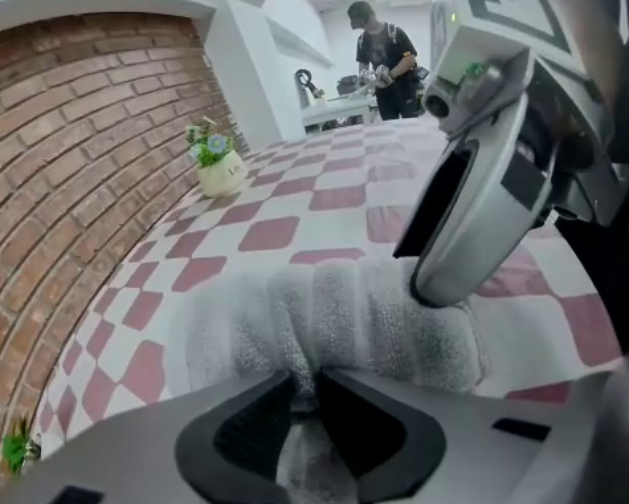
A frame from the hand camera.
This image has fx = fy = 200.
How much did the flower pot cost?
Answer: I can't tell the flower pot's price from this photo.
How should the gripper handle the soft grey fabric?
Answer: Pinch a raised fold gently and lift slowly so the fabric doesn't slip or drag the cloth underneath.
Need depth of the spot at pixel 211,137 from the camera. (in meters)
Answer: 0.323 m
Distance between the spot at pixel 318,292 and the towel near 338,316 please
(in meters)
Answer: 0.018 m
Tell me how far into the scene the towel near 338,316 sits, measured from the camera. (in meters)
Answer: 0.113 m
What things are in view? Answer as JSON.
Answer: ["towel", "checkered cloth", "potted flowers", "brick-patterned wall", "person in dark clothes", "robot grippers", "white table", "green plant"]
